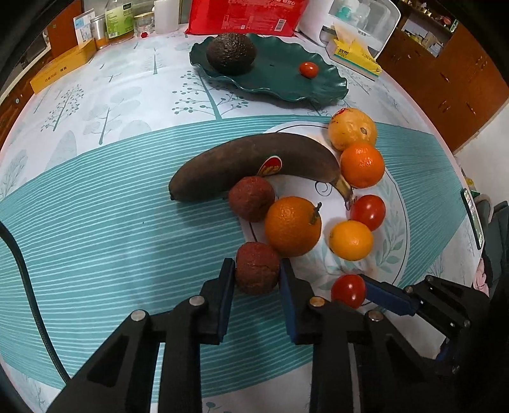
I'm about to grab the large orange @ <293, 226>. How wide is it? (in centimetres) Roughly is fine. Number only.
4
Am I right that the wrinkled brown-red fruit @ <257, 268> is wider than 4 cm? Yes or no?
No
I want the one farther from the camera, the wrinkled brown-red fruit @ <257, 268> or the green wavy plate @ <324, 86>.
green wavy plate
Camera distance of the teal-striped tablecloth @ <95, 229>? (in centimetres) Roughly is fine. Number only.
12
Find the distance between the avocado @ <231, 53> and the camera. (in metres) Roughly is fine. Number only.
0.17
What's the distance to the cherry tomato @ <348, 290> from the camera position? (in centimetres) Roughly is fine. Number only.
12
